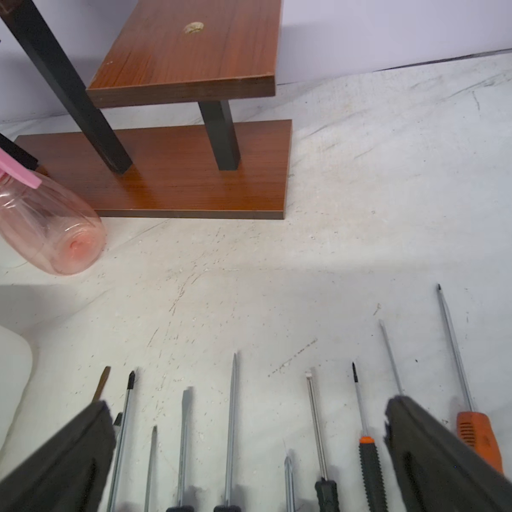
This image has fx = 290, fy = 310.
claw tip to the flat-blade screwdriver at pixel (370, 463) distance:
16.8 cm.
in-hand camera vertical offset from the gripper's centerline to the orange-handled steel screwdriver at pixel (475, 432):
Down 10.6 cm.
L/R of the orange-handled steel screwdriver at pixel (475, 432) w.r.t. gripper:
Right.
TCP to the orange-handled steel screwdriver at pixel (475, 432) along tool axis:
6.4 cm.
